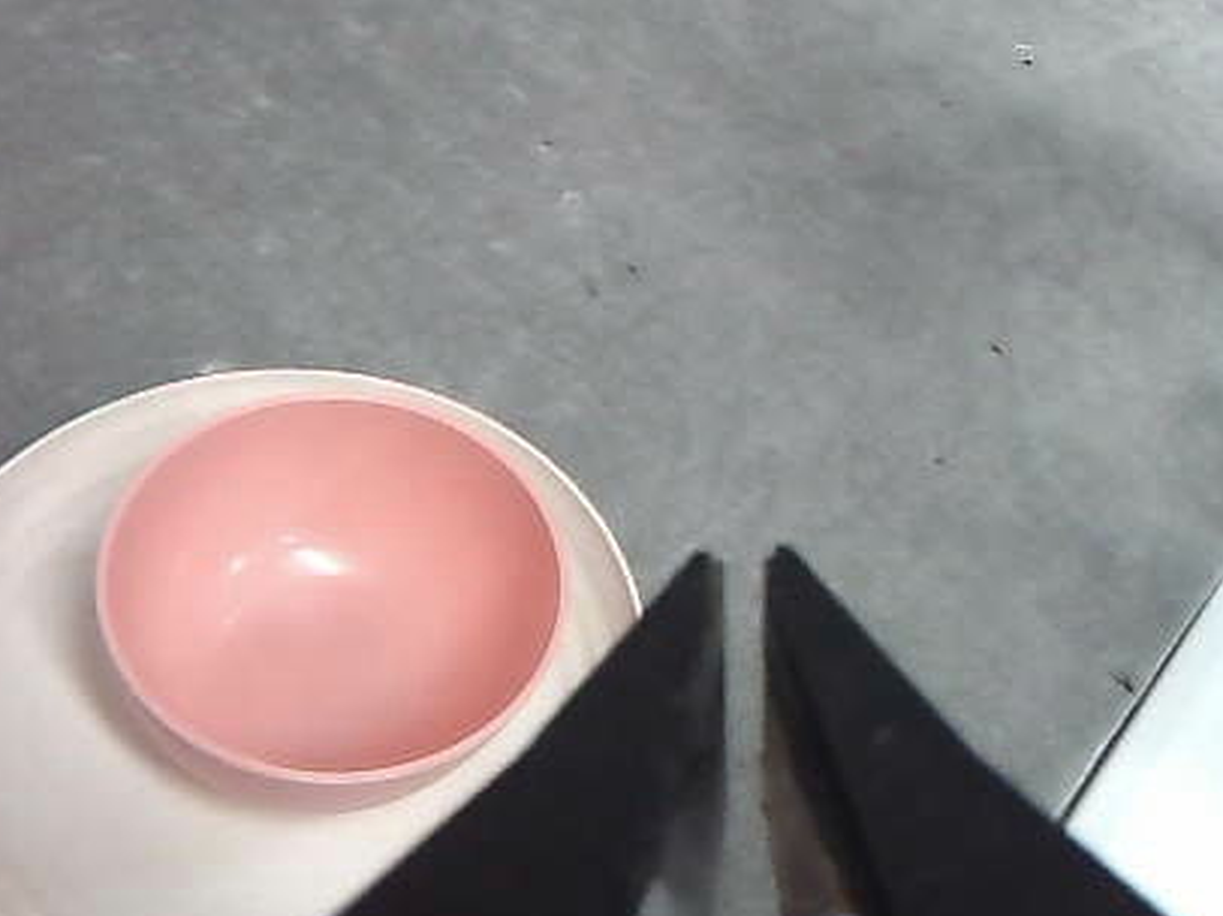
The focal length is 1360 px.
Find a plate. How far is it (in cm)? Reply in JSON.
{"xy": [91, 863], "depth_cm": 34.7}
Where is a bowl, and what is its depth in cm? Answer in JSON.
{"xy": [332, 570], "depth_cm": 42.3}
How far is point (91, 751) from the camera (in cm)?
36.8
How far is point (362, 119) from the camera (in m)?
0.586
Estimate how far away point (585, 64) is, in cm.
66.8
